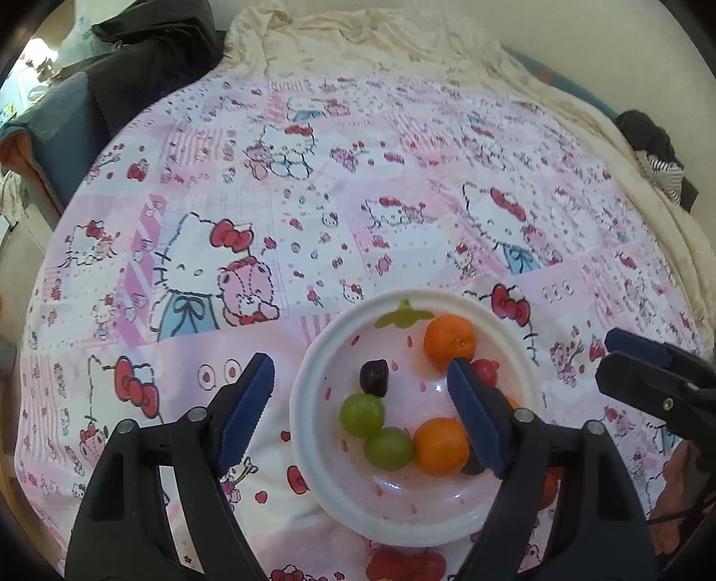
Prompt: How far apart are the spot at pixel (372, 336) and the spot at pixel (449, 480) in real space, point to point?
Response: Around 13.2 cm.

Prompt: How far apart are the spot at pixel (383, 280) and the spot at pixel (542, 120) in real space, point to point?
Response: Around 79.8 cm.

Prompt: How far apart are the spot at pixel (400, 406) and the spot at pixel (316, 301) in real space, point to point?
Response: Around 10.2 cm.

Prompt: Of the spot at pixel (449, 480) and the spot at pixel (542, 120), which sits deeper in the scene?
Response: The spot at pixel (542, 120).

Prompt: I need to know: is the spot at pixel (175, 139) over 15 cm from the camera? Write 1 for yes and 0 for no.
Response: 1

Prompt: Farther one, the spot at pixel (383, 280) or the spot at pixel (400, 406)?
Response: The spot at pixel (383, 280).

